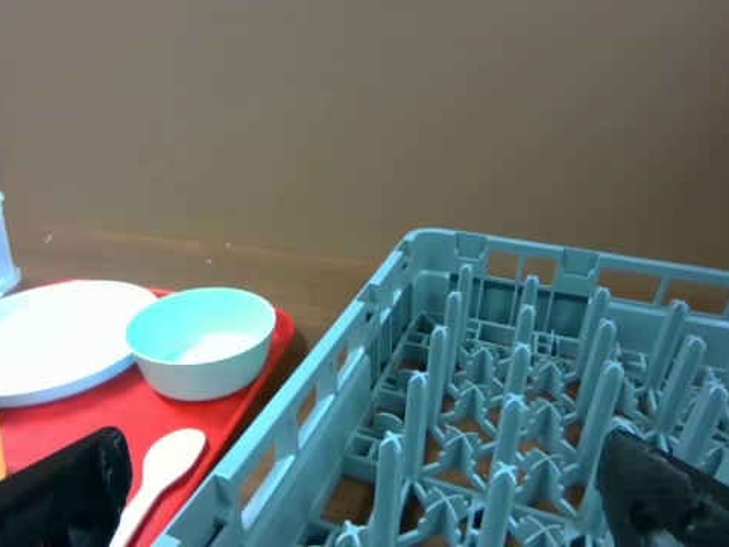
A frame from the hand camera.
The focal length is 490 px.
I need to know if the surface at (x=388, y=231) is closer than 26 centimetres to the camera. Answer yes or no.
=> no
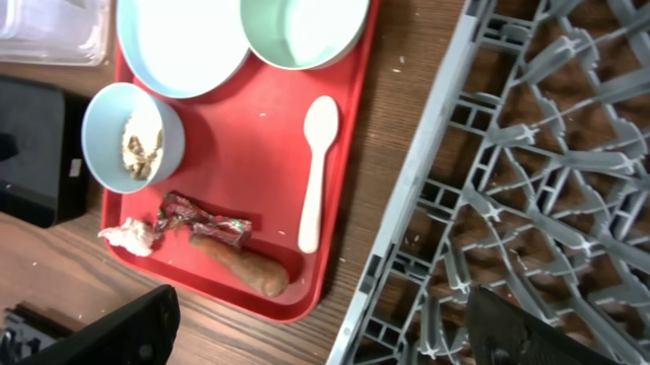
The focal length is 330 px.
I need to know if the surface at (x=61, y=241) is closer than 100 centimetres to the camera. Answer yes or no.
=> yes
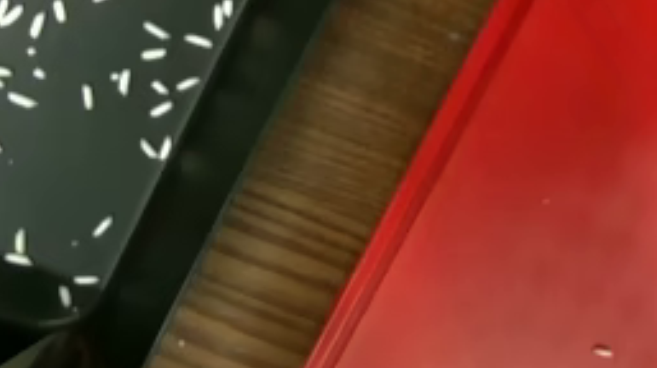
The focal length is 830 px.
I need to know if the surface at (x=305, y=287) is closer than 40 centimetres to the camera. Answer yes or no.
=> yes
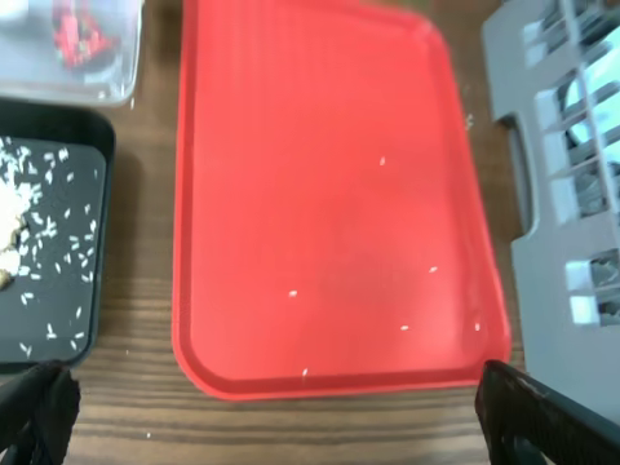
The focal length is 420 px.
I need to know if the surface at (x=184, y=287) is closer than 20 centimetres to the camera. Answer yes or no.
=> no
